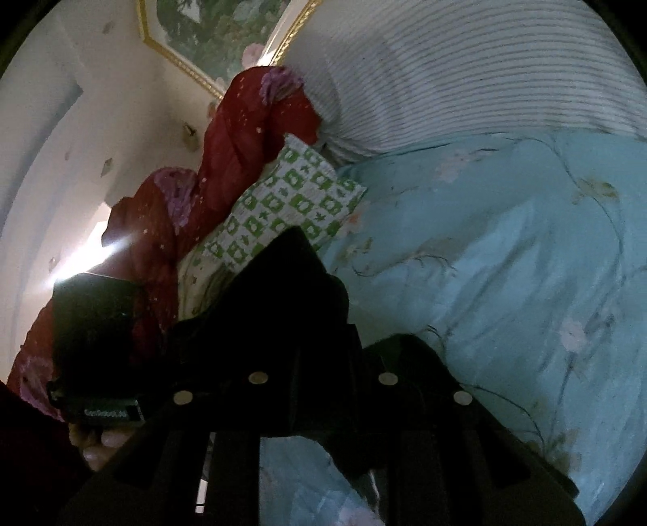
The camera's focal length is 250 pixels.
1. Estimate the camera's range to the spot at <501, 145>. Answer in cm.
24.3 centimeters
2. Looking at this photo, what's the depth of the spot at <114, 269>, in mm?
449 millimeters
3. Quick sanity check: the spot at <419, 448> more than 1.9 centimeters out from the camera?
yep
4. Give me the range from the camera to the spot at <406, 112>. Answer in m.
0.349 meters
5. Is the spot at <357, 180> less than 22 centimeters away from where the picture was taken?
nope
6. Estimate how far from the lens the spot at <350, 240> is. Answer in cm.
45.8 centimeters
